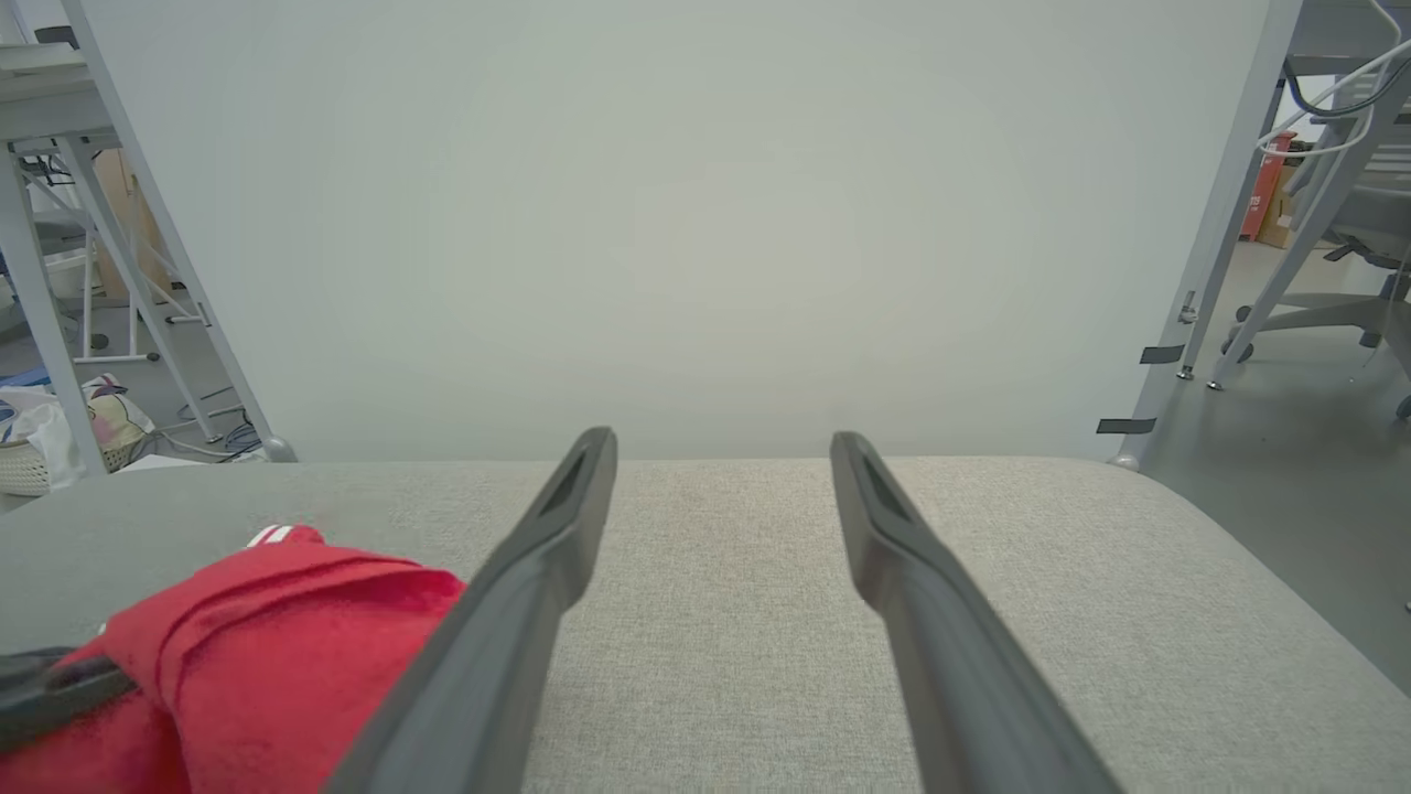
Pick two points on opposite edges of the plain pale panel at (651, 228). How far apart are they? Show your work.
Physical size ≈ 115.8 cm
Opposite edges: (180, 228), (1196, 228)
Apparent size = 1196 − 180 = 1016 px
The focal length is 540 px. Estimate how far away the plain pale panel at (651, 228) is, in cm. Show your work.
Depth = focal length × physical size / apparent size = 540 × 115.8 / 1016 = 61.5 cm
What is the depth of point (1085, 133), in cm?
49.8
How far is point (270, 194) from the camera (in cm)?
61.1
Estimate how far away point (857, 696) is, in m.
0.27
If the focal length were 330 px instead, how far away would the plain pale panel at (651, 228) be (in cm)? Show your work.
Depth = focal length × physical size / apparent size = 330 × 115.8 / 1016 = 37.6 cm
